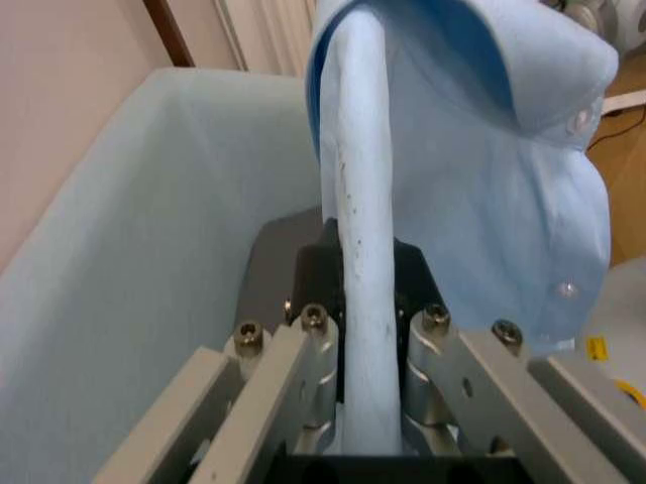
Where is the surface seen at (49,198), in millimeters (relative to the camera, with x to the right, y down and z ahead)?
(-406, -53, 483)

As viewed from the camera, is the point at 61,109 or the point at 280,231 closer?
the point at 61,109

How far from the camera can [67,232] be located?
45.9 cm

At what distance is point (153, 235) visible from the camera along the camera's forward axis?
22.93 inches

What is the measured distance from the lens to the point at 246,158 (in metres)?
0.76

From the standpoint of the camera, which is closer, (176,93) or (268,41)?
(176,93)

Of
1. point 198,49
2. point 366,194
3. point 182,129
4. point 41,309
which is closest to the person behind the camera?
point 366,194

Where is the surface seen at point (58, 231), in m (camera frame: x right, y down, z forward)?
(-0.369, -0.014, 0.453)

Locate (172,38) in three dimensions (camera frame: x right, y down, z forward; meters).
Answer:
(-0.343, -0.356, 0.746)

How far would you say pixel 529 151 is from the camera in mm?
164

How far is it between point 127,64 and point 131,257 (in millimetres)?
318

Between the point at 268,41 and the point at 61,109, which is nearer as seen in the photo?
the point at 61,109

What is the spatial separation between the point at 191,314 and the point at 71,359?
0.774ft

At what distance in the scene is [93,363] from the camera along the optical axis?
1.485ft

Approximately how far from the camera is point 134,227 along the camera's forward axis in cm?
54.5

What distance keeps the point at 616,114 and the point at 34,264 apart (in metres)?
1.54

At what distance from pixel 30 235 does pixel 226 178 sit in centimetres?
38.6

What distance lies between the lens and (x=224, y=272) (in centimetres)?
77.5

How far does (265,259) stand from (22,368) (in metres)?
0.49

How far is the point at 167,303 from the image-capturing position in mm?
592

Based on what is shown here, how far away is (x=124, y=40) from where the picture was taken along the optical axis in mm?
645

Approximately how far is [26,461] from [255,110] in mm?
562

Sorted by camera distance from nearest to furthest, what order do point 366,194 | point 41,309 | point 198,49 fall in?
1. point 366,194
2. point 41,309
3. point 198,49
